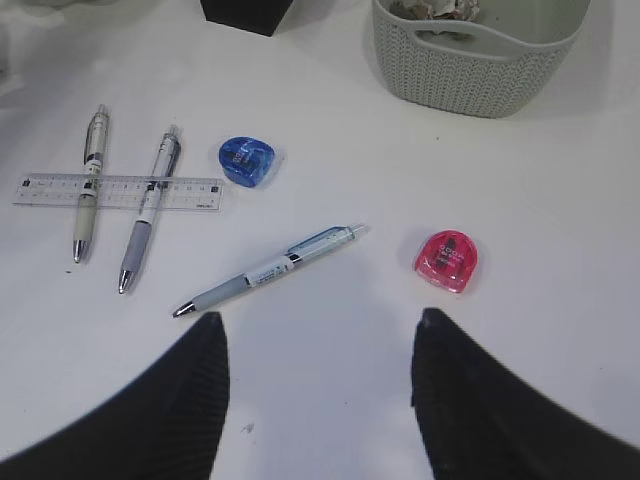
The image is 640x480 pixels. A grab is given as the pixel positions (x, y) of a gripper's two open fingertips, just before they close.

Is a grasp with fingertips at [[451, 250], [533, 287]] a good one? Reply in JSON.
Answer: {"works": false, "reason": "finger_hits_object"}

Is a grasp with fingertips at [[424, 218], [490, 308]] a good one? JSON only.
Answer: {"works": true}

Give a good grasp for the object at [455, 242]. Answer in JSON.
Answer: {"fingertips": [[407, 245], [487, 279]]}

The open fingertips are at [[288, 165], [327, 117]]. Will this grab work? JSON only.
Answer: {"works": false, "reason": "misses"}

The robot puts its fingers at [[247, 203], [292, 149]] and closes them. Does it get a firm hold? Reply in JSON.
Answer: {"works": false, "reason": "slips"}

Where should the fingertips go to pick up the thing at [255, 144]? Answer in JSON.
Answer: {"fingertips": [[210, 175], [287, 151]]}

